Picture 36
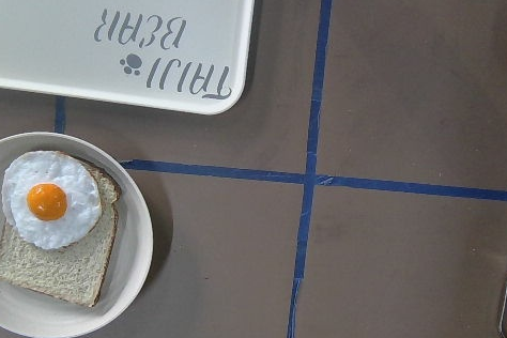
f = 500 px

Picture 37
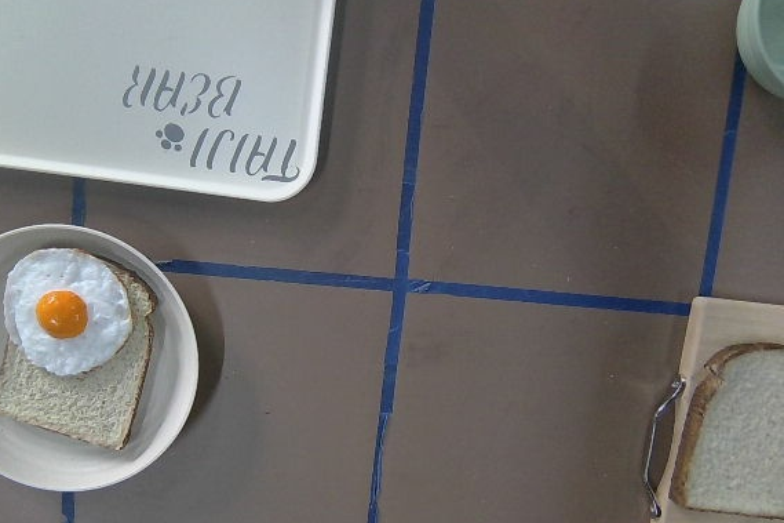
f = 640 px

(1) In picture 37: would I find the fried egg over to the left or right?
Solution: Left.
